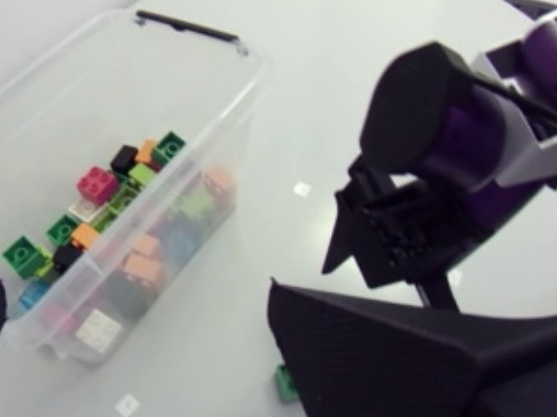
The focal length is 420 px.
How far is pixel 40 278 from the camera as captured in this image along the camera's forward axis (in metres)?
0.355

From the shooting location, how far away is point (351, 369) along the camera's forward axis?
72mm

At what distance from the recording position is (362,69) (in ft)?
1.955

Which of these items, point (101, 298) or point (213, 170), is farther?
point (213, 170)

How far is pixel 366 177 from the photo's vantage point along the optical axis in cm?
31.6

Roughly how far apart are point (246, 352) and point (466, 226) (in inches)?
8.67

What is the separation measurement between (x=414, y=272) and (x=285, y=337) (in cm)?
16.6

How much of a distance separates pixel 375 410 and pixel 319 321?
2.5cm

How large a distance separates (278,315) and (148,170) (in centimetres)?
35.3

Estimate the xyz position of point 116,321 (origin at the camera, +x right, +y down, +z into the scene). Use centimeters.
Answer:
(-12.6, 9.3, 31.4)

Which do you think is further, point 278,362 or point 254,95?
point 278,362

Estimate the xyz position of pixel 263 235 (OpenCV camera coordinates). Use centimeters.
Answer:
(-1.5, 2.7, 43.1)

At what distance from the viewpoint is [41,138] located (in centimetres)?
33.8

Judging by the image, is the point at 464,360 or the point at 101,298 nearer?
the point at 464,360

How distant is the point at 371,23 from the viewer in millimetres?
673

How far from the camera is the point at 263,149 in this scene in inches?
19.55

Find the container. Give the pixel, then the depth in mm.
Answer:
(23, 77), 297 mm

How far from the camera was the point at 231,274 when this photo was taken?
40.5 cm
